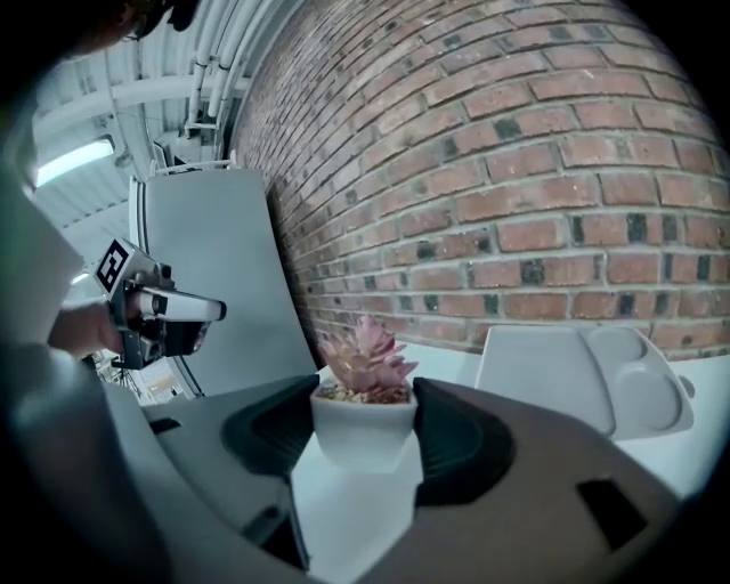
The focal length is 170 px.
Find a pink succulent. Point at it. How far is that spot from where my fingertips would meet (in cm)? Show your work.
Where the fingertips would meet: at (356, 372), depth ≈ 10.7 cm
Pink succulent: at (366, 362), depth ≈ 7.9 cm
Ahead = object depth - fingertip depth = 7.9 - 10.7 = -2.8 cm
Right of the fingertips ≈ 0.7 cm
Down from the fingertips ≈ -1.9 cm
Straight-line distance = sqrt(ahead^2 + right^2 + down^2) = sqrt((-2.8)^2 + 0.7^2 + (-1.9)^2) = 3.5 cm
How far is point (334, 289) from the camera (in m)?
0.597
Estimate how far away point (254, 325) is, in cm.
61.0
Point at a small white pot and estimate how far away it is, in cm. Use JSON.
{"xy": [361, 437], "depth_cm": 7.0}
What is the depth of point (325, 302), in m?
0.671
